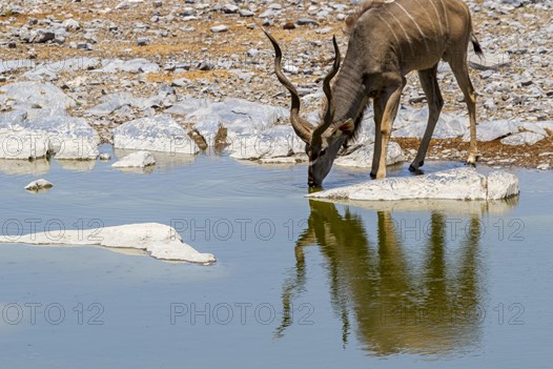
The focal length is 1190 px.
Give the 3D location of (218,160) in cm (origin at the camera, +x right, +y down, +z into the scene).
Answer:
(-79, -33, 1606)

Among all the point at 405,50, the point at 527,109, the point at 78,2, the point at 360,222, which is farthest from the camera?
the point at 78,2

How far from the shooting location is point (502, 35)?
23.0m

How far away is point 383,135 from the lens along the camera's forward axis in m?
14.5

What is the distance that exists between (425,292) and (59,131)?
8.55 meters

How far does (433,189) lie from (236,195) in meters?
2.26

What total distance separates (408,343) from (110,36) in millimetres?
17541

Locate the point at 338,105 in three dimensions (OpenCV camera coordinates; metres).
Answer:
(0.74, -0.94, 14.25)

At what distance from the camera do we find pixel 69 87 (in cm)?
2068

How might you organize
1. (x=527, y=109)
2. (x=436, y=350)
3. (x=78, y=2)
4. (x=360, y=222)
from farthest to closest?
(x=78, y=2) > (x=527, y=109) > (x=360, y=222) > (x=436, y=350)

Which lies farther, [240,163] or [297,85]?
[297,85]

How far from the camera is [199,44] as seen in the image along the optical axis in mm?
24004

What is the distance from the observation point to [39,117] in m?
18.4

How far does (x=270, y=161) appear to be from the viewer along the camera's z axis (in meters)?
15.8

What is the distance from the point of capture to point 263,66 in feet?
71.6

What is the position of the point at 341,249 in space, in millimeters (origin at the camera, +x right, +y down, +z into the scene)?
(618, 623, 11374)

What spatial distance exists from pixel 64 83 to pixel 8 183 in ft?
22.1

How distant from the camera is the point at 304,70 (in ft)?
69.8

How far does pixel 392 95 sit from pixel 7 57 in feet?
36.3

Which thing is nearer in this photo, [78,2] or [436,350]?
[436,350]

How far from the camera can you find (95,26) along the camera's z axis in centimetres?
2551

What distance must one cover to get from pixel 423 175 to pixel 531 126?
3.21 meters

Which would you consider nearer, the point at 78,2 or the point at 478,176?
the point at 478,176
